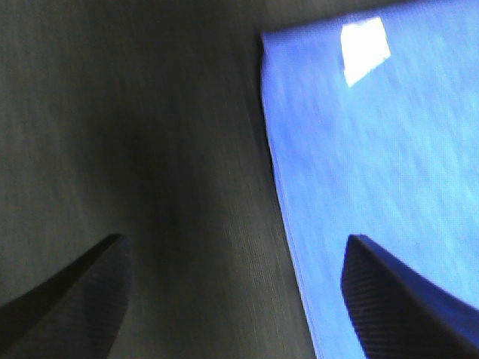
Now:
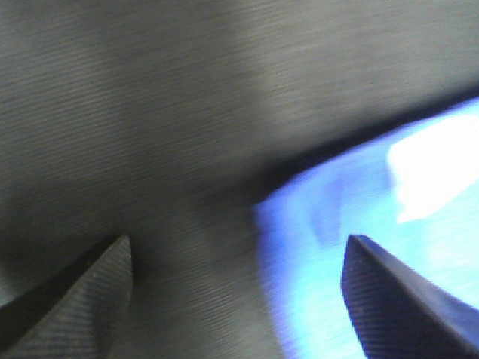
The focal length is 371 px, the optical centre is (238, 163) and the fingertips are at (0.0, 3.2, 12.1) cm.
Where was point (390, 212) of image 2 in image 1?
[342, 75]
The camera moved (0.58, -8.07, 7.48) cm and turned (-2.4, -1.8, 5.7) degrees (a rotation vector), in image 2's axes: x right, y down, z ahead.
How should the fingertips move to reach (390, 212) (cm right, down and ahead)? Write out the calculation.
Same point in image 1: (342, 75)
Lens distortion: small
Without the rotation = (342, 75) rotated by (2.4, 1.8, -5.7) degrees = (346, 47)
Parallax in y = 47 - 212 = -165 px
Pixels from centre = 47 - 163 = -116 px
Depth = (focal length * move down - pixels from centre * move ahead) / parallax = (371 * (-8.07) - (-116) * 7.48) / (-165) = (-2993.97 - (-867.68)) / (-165) = -2126.29 / (-165) = 12.9 cm
Right of the camera = (x - centre x) * depth / focal length = (390 - 238) * 12.9 / 371 = 5.3 cm
Down from the camera = (y - centre y) * depth / focal length = (212 - 163) * 12.9 / 371 = 1.7 cm
From the fingertips = (right, down, depth) - fingertips = (5.3, 1.7, 12.9) - (0.0, 3.2, 12.1) = (5.3, -1.5, 0.8) cm
Between the fingers? no
